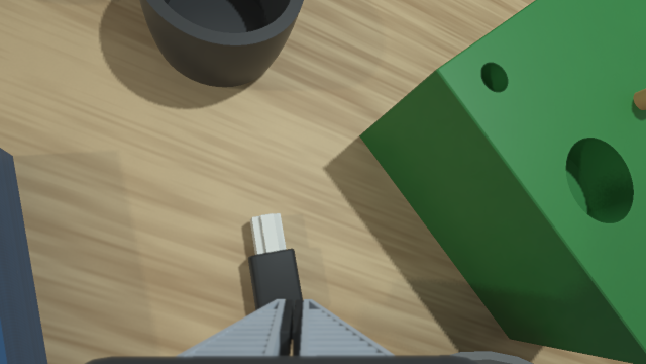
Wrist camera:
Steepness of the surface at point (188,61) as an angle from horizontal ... 86 degrees
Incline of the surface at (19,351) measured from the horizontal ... 90 degrees
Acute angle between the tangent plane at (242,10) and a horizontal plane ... 0 degrees
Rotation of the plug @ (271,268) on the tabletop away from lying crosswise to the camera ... 79 degrees
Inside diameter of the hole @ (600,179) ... 1.2 inches
